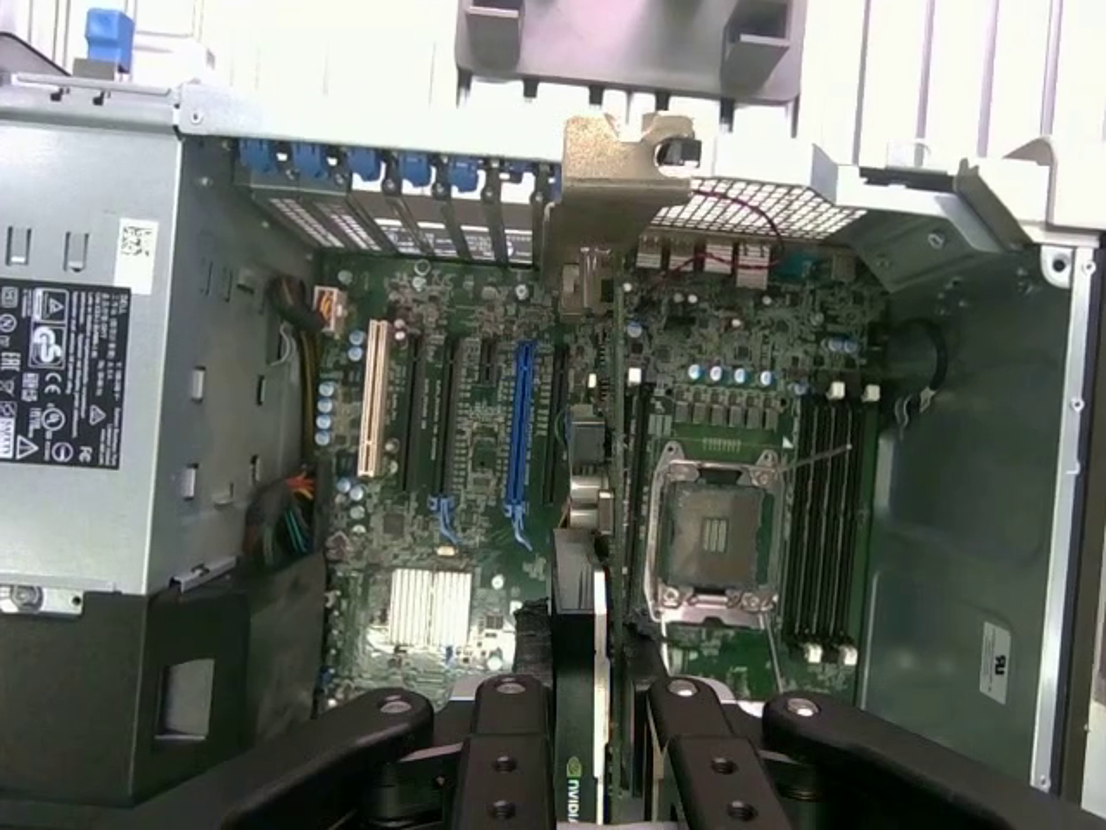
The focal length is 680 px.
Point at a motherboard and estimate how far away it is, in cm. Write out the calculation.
Position in the image: (693, 424)
Edges: (319, 480), (873, 474)
Size in pixels = sqrt((873 - 319)**2 + (480 - 474)**2) = 554 px
Real size ~ 31.4 cm
Depth = focal length * real size / size in pixels = 680 * 31.4 / 554 = 38.5 cm
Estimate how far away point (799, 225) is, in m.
0.329
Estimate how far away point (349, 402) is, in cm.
38.2
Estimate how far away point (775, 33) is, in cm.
37.4
